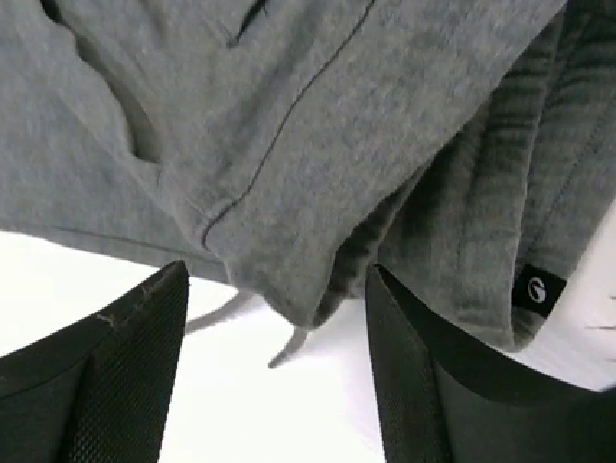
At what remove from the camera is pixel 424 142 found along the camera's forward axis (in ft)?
0.495

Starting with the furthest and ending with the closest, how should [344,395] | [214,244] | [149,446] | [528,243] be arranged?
[344,395] → [528,243] → [214,244] → [149,446]

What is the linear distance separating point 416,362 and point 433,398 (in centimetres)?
1.2

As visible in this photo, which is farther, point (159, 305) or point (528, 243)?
point (528, 243)

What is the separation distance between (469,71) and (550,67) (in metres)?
0.077

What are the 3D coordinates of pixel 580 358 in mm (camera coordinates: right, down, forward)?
(106, 49, 224)

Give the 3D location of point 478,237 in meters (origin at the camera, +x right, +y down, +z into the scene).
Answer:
(0.056, 0.002, 0.187)

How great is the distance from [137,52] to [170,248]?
87 mm

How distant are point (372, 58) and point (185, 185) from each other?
0.074 metres

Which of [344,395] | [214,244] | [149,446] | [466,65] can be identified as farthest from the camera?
[344,395]

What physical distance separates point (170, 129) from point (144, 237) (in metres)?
0.074

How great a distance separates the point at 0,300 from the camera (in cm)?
28.8

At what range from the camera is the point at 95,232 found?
0.265 meters

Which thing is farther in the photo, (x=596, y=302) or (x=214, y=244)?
(x=596, y=302)

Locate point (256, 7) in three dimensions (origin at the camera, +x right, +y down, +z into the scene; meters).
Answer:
(-0.019, -0.080, 0.198)

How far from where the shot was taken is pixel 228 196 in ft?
0.587

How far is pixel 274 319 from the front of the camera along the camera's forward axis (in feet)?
0.831

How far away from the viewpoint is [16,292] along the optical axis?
285 millimetres

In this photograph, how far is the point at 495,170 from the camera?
195mm

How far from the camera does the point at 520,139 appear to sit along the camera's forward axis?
0.661 feet

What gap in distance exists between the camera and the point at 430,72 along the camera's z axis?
0.147 m

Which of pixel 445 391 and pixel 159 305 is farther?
pixel 159 305

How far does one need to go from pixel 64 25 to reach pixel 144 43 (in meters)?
0.041
